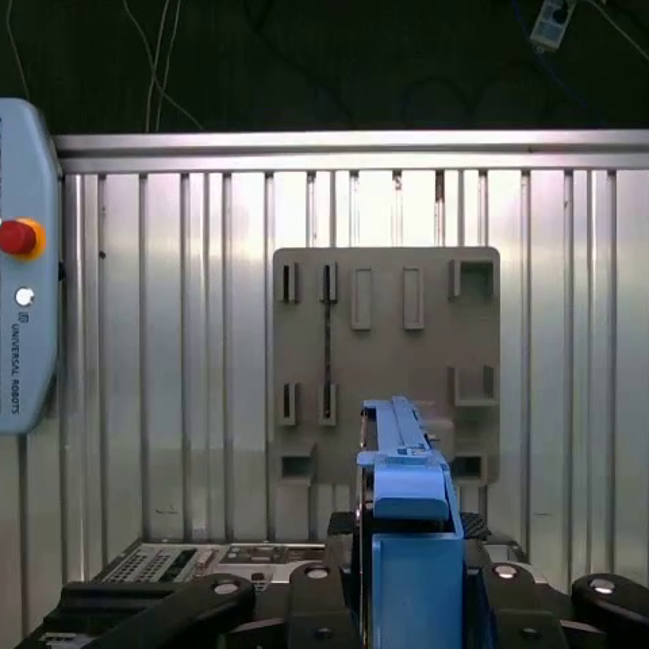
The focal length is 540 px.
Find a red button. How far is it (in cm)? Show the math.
Position in the image: (14, 235)
Edge pixels: (14, 221), (14, 254)
Apparent span = 254 - 221 = 33 px
Real span ≈ 2.8 cm
Distance from the camera = focal length × real span / apparent span = 540 × 2.8 / 33 = 45.8 cm
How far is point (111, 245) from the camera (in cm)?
50.4
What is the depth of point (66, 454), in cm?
51.0
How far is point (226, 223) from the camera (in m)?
0.506
